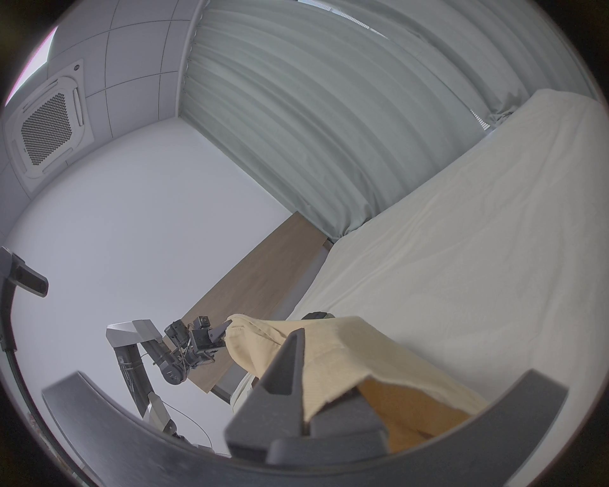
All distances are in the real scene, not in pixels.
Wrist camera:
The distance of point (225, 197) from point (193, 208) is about 298 mm.
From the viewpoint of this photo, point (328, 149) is 1061 mm away.
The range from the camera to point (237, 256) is 1157 mm.
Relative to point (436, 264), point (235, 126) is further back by 875 mm.
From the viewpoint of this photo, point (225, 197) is 1336 mm away.
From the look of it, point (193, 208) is 1153 mm from the camera.
